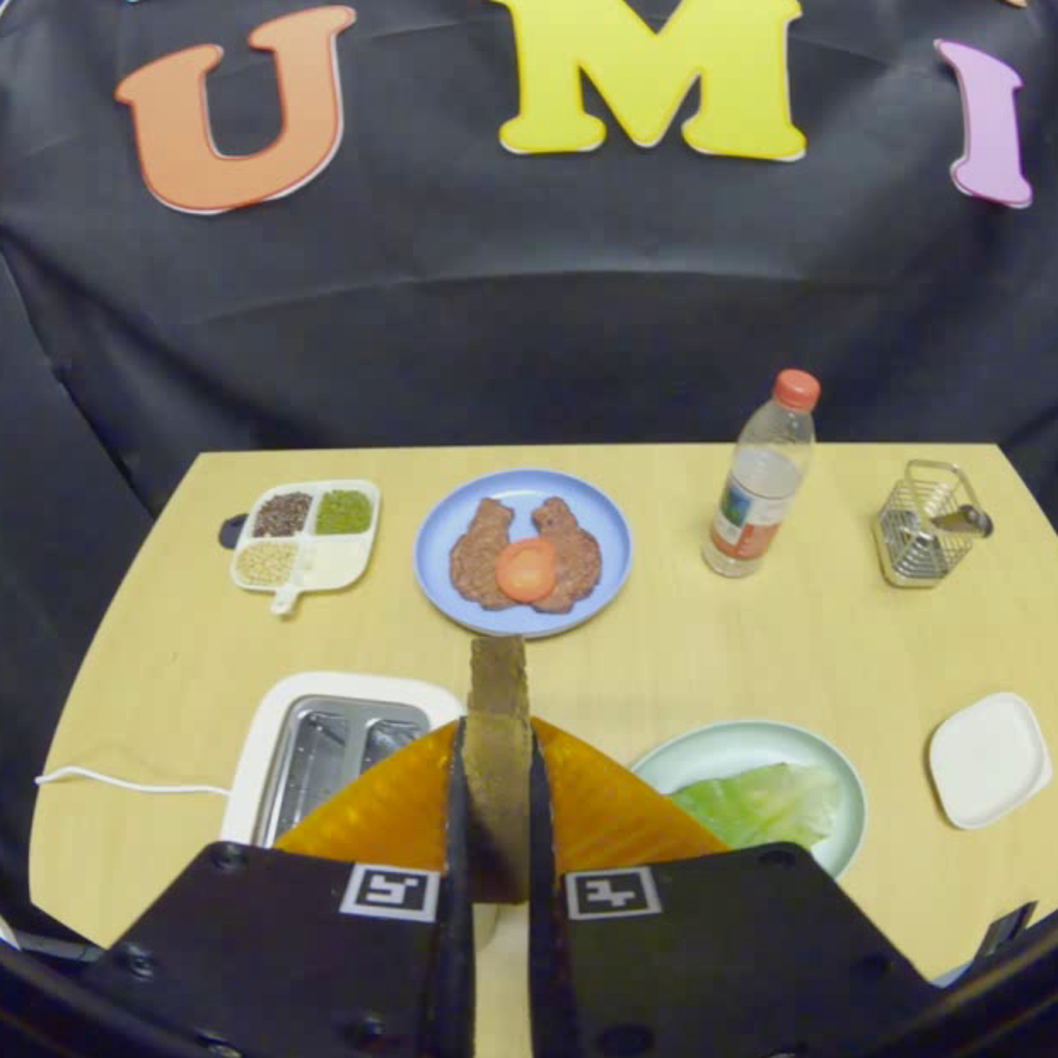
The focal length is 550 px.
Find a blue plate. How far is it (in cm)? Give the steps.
Location: (521, 488)
Endpoints: (415, 553), (630, 553)
Size in the image = 630 − 415 = 215 px
True size ≈ 20.5 cm
Distance from the camera = focal length × true size ÷ size in the image = 550 × 20.5 ÷ 215 = 52.4 cm
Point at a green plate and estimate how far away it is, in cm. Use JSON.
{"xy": [719, 749], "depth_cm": 34.9}
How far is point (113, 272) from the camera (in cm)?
53.5
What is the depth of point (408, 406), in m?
0.74
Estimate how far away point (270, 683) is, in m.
0.42
